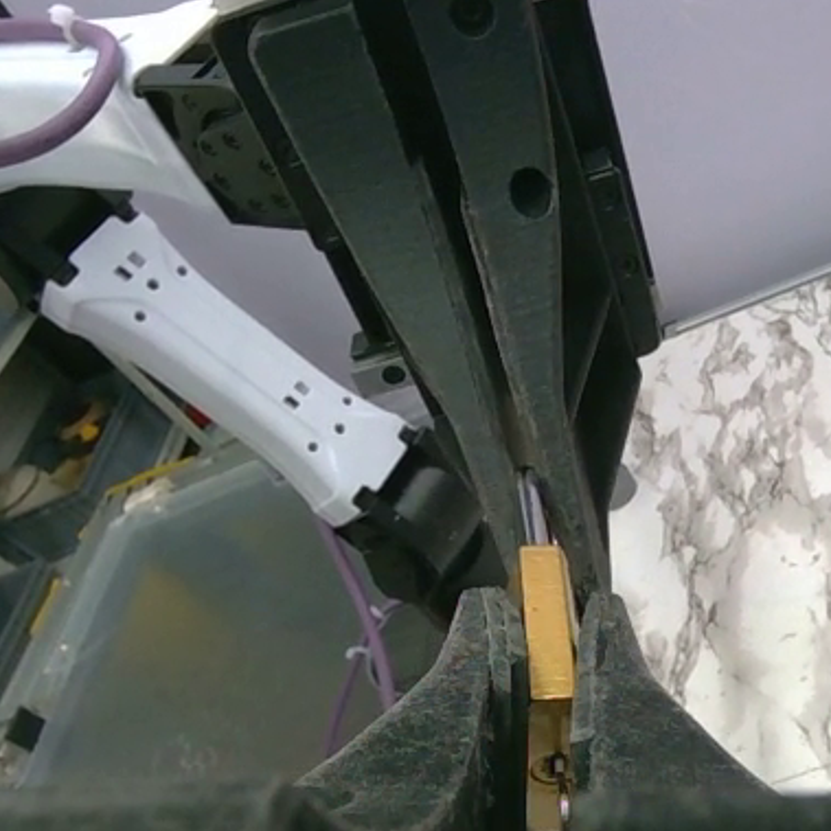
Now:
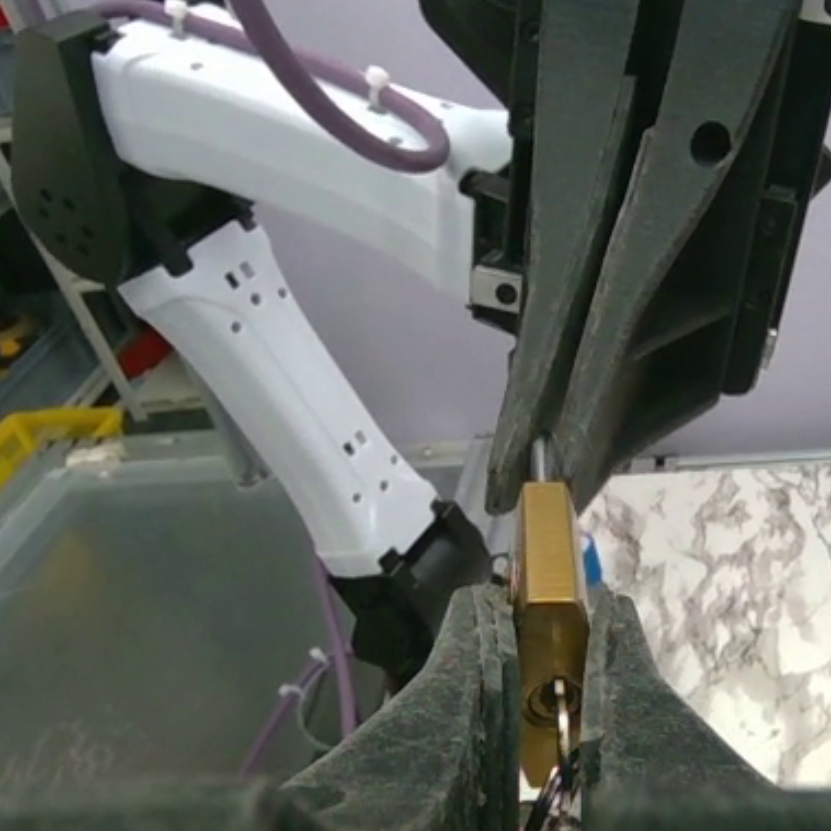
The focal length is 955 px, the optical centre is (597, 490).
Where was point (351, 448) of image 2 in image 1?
[294, 400]
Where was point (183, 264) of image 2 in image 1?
[68, 271]
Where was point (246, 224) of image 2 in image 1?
[126, 217]
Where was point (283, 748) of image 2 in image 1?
[360, 703]
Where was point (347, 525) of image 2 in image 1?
[315, 476]
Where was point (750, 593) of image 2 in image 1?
[768, 429]
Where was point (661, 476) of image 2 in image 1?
[660, 346]
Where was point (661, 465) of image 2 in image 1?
[662, 336]
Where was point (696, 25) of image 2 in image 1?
moved
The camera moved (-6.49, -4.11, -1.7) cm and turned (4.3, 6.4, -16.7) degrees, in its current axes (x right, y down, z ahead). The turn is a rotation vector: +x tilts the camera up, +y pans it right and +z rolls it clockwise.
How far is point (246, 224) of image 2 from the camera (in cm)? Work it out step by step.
Match in image 1: (126, 217)
Lens distortion: small
Corrected for the turn = (126, 217) rotated by (-4.3, -6.4, 16.7) degrees = (94, 136)
Parallax in x = 94 − 246 = -152 px
Pixels from centre = 94 − 597 = -503 px
Depth = (focal length × move right − pixels from centre × move ahead) ÷ parallax = (955 × (-6.49) − (-503) × (-1.7)) ÷ (-152) = (-6197.95 − 855.1) ÷ (-152) = -7053.05 ÷ (-152) = 46.4 cm
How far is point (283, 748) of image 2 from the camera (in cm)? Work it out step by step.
Match in image 1: (360, 703)
Lens distortion: small
Corrected for the turn = (360, 703) rotated by (-4.3, -6.4, 16.7) degrees = (173, 690)
Parallax in x = 173 − 283 = -110 px
Pixels from centre = 173 − 597 = -424 px
Depth = (focal length × move right − pixels from centre × move ahead) ÷ parallax = (955 × (-6.49) − (-424) × (-1.7)) ÷ (-110) = (-6197.95 − 720.8) ÷ (-110) = -6918.75 ÷ (-110) = 62.9 cm
